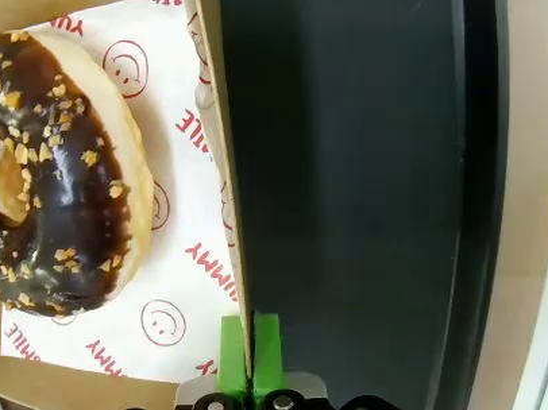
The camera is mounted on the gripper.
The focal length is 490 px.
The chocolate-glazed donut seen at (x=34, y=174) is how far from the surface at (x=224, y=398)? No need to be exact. That's roughly 3 inches.
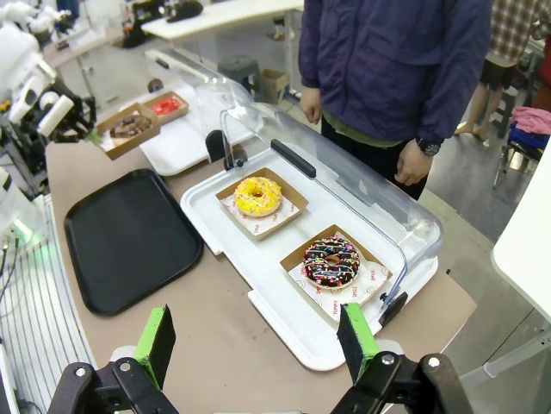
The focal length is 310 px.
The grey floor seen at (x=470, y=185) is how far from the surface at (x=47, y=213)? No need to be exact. That's roughly 88 inches.
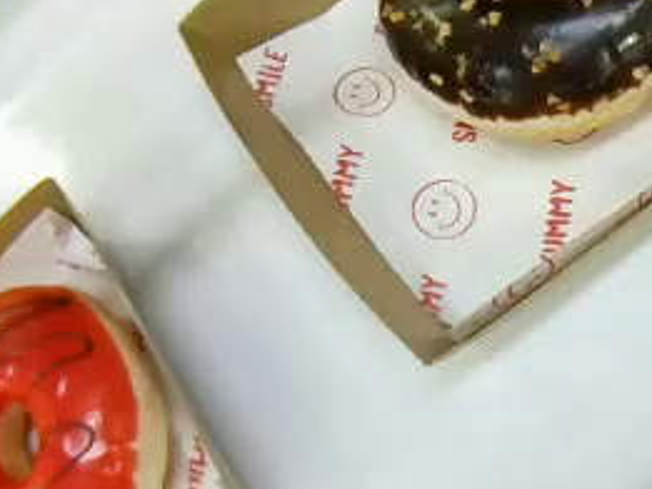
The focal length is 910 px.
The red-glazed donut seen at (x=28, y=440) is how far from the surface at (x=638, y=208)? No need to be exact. That's roughly 7 inches.
